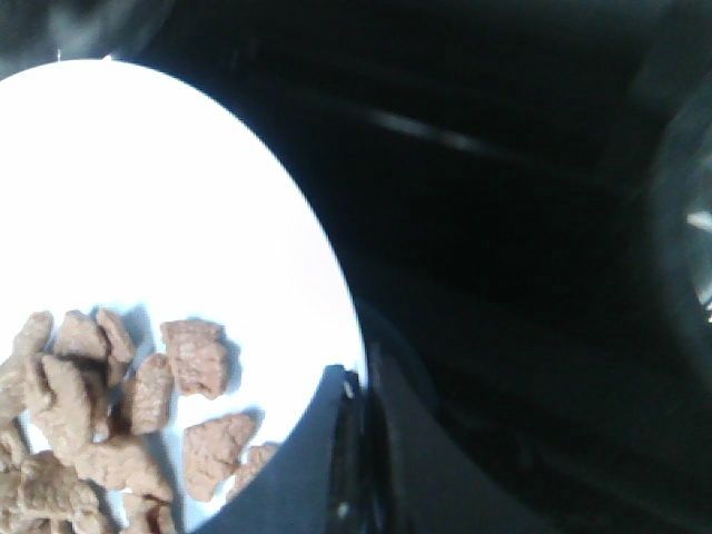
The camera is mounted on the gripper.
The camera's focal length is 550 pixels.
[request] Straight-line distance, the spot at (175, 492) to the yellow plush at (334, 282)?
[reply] No yellow plush visible.
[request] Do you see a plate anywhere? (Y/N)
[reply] Y.
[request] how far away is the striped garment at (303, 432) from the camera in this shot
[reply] Can't see any striped garment.
